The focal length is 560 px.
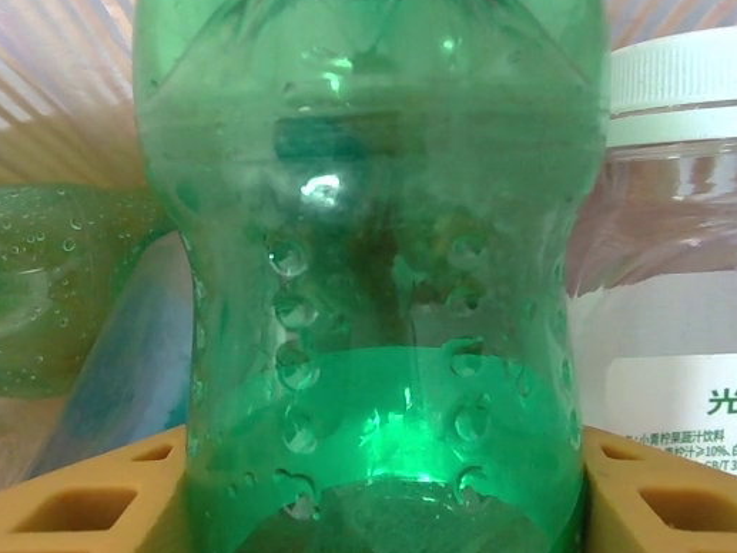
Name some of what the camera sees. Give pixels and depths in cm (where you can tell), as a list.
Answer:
- green bottle (385,238): 6.6 cm
- white-capped bottle (717,254)

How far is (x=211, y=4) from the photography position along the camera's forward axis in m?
0.075

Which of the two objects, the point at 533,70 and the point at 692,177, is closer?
the point at 533,70

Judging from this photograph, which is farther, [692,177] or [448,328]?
[692,177]

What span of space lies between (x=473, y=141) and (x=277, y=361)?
35mm

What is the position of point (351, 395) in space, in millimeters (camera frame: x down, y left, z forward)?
(13, 2, 64)

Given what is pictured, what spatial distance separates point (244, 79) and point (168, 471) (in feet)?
0.172

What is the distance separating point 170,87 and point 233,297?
0.095 ft

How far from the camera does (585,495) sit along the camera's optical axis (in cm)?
7.6

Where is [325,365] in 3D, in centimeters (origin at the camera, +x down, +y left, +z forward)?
(1.0, 0.5, 6.6)

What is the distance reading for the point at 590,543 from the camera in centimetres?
7.7

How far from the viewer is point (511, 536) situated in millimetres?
64

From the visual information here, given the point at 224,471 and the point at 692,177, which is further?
the point at 692,177

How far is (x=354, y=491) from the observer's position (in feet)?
0.203

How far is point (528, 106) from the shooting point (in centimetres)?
7.0

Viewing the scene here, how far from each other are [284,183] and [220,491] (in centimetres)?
3.8

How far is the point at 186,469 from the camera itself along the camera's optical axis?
7.8 centimetres

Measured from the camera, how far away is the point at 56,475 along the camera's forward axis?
0.250 ft
